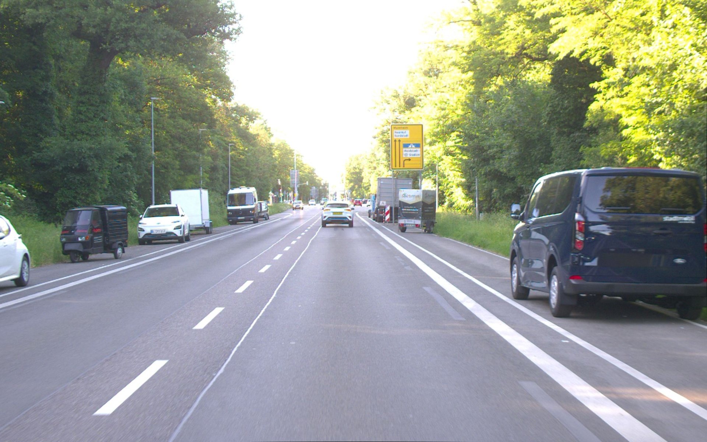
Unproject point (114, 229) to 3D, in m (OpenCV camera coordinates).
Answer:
(-6.78, 0.37, 36.20)

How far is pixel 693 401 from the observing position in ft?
32.4

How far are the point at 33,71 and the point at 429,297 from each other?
2033 inches

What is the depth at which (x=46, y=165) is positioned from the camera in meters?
66.3

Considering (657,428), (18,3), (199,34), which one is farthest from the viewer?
(199,34)

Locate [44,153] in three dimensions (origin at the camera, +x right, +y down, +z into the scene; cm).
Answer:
(-1601, -330, 6593)

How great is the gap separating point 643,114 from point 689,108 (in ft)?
27.9

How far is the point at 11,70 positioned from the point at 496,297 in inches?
1960

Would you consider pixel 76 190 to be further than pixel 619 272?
Yes

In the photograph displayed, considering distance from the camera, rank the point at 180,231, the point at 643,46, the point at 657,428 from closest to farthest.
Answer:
the point at 657,428, the point at 643,46, the point at 180,231

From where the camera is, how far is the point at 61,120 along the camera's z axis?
66.2 m

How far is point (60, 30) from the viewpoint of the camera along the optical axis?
58.5 meters

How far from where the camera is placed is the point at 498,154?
7438cm

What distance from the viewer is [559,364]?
39.8 feet

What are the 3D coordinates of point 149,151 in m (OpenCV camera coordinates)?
(-12.52, -4.04, 78.49)

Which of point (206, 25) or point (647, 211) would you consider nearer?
point (647, 211)

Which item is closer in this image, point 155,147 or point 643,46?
point 643,46

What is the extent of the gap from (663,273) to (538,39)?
3484 centimetres

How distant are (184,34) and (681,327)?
46.3 metres

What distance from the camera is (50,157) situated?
65.7 metres

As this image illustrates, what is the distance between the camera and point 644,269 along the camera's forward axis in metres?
15.8

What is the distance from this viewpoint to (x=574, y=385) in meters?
10.7

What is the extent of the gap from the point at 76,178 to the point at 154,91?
16.2 meters
